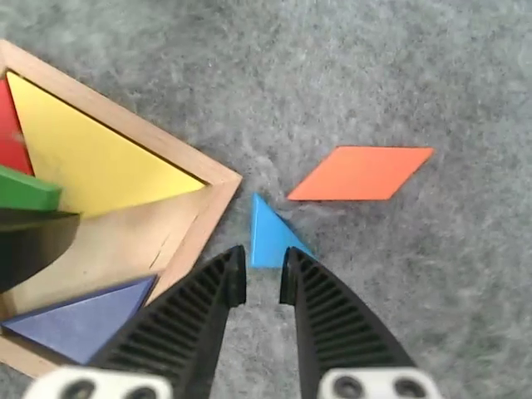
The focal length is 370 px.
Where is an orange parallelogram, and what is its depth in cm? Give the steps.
Location: (355, 174)
Edges: (360, 146), (360, 199)
Size in the image = 199 - 146 = 53 px
Actual size ≈ 2.5 cm
Distance from the camera = focal length · actual size / size in the image = 370 · 2.5 / 53 = 17.5 cm
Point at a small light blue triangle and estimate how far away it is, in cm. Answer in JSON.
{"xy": [272, 237], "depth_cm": 17.3}
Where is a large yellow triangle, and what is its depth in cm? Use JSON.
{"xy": [104, 174], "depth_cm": 16.4}
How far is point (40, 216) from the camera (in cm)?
13.3
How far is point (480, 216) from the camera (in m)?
0.192
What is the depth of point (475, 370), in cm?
19.0
